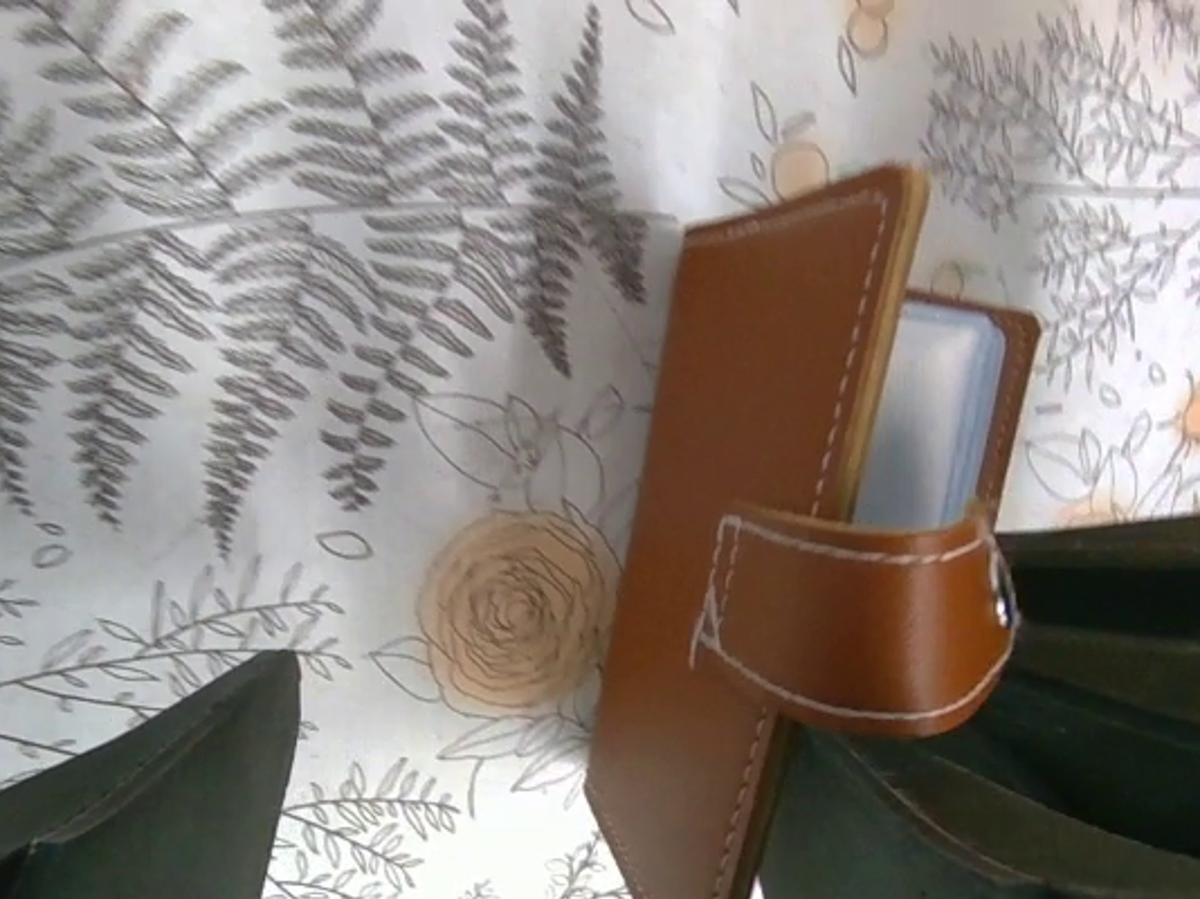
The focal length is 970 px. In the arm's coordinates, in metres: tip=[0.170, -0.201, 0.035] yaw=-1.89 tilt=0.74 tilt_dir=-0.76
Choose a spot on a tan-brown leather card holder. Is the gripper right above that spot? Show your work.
Tan-brown leather card holder: pixel (807, 619)
Where the gripper would land: (457, 619)
Error right in the picture ≈ 0.014 m
Error up in the picture ≈ 0.021 m
Picture right, in the arm's axes = (cos(yaw), sin(yaw)) = (cos(-1.89), sin(-1.89)) = (-0.314, -0.949)
Picture up, in the arm's axes = (-sin(yaw), cos(yaw)) = (0.949, -0.314)
Move = error right × picture right + error up × picture up = 0.014 × (-0.314, -0.949) + 0.021 × (0.949, -0.314) = (0.016, -0.020) m
Goal = tip + move = (0.170, -0.201) + (0.016, -0.020) = (0.186, -0.221) m
Length of the move = √(0.016² + (-0.020)²) = 0.026 m
Lined up (within 0.02 m)? 0.026 ≥ 0.02, so no
